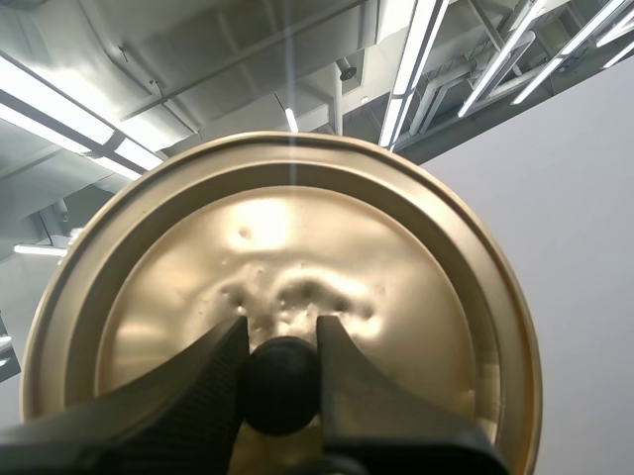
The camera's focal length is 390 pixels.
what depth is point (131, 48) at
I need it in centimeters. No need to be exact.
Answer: It's 192 cm away.
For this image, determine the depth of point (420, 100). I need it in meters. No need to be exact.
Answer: It's roughly 4.05 m from the lens.
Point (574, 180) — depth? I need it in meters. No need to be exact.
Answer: 0.55 m from the camera.
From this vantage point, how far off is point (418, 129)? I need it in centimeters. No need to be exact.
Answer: Estimated at 462 cm.
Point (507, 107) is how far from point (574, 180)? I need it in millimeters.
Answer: roughly 4617 mm
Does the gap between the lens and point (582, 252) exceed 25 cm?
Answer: Yep
